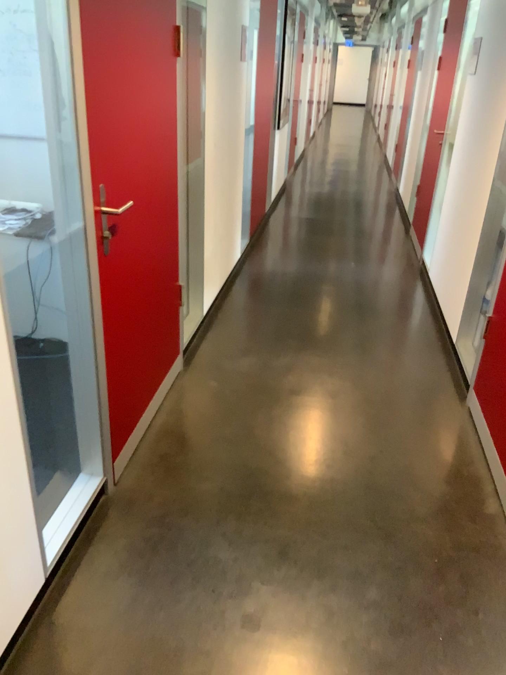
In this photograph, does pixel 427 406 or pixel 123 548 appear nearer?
pixel 123 548

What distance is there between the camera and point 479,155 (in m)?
3.29

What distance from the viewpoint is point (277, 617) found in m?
1.71

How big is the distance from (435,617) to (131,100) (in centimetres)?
193

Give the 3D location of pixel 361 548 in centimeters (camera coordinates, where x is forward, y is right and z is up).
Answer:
(198, 38, -76)

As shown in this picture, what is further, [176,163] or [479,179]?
[479,179]

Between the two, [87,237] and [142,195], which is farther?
[142,195]

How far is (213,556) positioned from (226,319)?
2.00 m

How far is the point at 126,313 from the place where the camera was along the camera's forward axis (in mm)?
2184

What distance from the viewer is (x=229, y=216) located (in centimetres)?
399

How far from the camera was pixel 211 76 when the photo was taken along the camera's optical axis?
3127 millimetres

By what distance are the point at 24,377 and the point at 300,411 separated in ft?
4.21

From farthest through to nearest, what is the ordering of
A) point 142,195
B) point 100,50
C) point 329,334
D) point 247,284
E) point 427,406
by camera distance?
1. point 247,284
2. point 329,334
3. point 427,406
4. point 142,195
5. point 100,50

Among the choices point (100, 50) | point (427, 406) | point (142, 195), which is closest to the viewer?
point (100, 50)

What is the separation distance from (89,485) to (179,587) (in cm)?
49

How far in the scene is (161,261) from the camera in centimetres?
235

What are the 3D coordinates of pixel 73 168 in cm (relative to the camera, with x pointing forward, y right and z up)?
(166, -52, 47)

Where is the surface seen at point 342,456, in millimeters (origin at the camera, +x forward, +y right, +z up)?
(2449, 393, -547)

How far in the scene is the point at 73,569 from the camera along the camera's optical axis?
6.00ft

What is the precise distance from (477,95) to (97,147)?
263cm

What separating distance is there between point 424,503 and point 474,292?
1390 mm

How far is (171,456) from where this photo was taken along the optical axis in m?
2.40

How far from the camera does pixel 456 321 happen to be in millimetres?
3295
